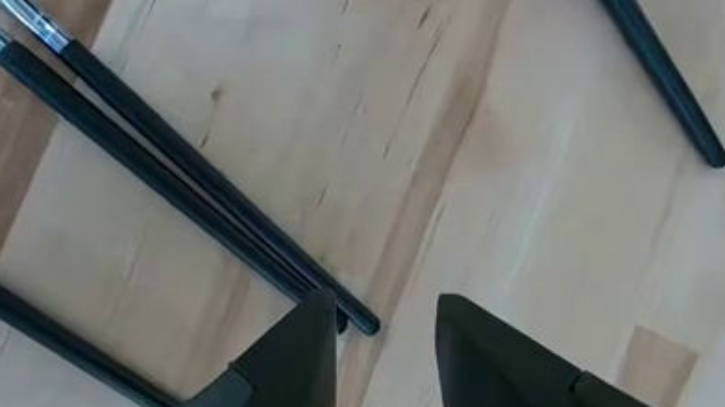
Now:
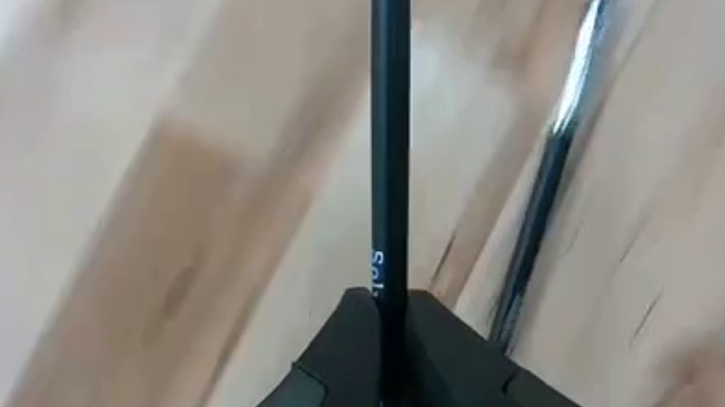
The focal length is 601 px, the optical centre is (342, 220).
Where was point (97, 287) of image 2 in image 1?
out of view
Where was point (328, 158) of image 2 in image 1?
out of view
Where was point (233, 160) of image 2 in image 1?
out of view
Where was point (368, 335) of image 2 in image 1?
on the gripper
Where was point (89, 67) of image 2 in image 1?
out of view
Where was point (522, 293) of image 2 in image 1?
out of view
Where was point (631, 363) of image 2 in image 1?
out of view
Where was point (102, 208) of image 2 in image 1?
out of view
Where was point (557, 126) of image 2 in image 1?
out of view
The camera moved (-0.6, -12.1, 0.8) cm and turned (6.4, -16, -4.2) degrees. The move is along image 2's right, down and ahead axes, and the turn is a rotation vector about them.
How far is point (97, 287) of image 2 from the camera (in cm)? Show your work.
Same point in image 1: out of view, so can't triangulate
Estimated depth: about 14.6 cm
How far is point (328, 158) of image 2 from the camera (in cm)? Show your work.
Same point in image 1: out of view, so can't triangulate
Estimated depth: about 15.0 cm
